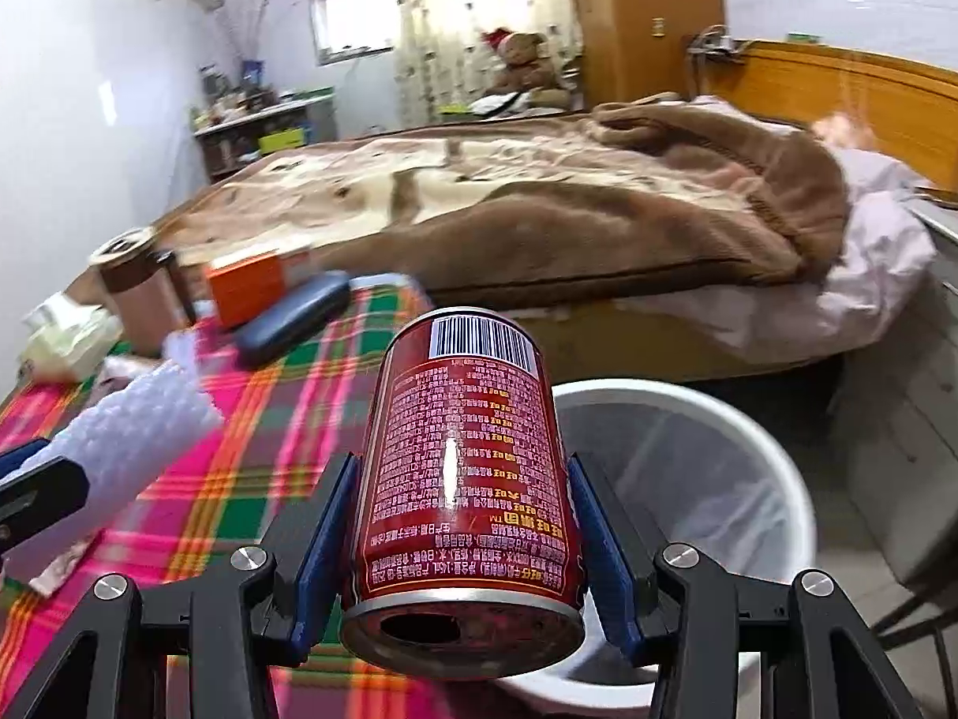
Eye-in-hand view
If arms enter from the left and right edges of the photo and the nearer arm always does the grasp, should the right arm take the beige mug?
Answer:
No
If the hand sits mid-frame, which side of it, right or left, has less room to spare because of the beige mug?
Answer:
Left
